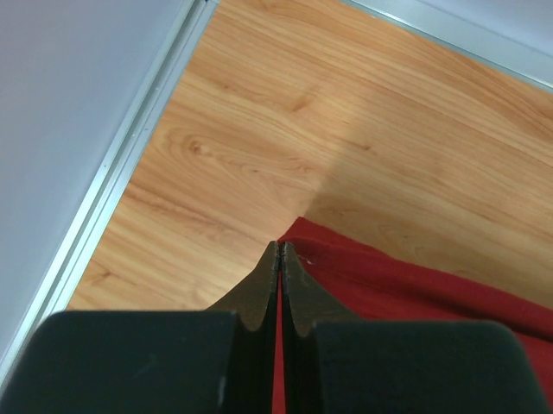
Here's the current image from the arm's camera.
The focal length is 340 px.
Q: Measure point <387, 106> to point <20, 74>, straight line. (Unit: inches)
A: 9.6 in
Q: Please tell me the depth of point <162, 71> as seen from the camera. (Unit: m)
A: 0.287 m
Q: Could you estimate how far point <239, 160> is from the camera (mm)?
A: 262 mm
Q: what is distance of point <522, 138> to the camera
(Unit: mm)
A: 244 mm
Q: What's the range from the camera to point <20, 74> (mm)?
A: 203 mm
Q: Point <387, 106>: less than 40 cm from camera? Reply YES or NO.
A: YES
